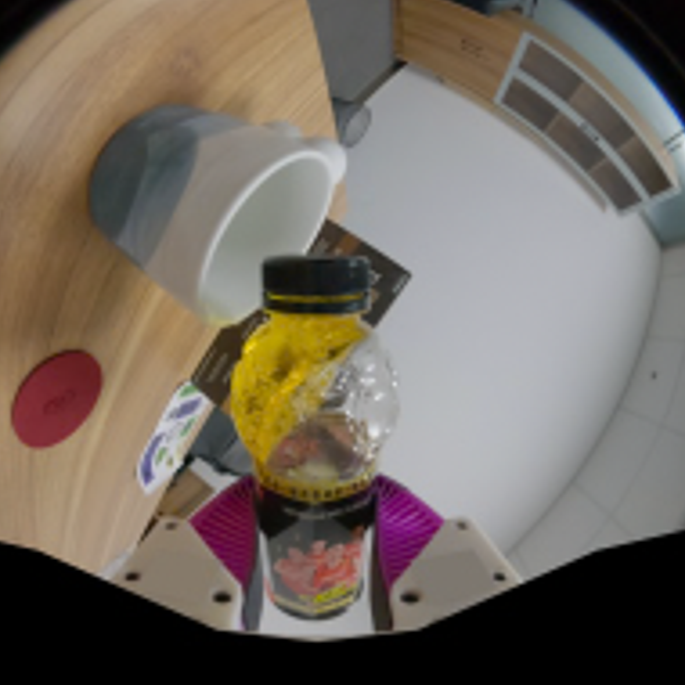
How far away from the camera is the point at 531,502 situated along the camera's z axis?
156.8 centimetres

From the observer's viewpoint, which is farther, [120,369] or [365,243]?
[365,243]

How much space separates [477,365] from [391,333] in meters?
0.501

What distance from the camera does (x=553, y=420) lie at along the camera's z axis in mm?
1538

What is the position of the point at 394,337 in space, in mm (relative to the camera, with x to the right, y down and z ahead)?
(267, -29, 1596)

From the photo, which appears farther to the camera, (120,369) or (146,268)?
(120,369)

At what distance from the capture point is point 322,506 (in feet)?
0.335

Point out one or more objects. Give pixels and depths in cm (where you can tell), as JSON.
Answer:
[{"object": "wooden bench", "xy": [59, 171]}, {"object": "grey cup", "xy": [210, 200], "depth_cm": 8.4}, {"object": "clear bottle", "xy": [311, 416]}]

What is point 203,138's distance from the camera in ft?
0.296

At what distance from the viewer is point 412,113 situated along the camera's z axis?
5.039ft

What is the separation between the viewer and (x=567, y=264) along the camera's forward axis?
149.9 cm

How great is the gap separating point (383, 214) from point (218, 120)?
1617mm

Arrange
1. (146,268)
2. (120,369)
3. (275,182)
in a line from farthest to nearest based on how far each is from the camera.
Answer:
(120,369) → (275,182) → (146,268)

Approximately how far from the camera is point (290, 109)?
0.631ft

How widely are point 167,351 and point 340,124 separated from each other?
140.7 centimetres

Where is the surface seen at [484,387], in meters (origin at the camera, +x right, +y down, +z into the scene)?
(0.771, 0.234, 1.565)

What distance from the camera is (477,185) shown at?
1.531 metres

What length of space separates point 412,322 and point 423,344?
0.124 m
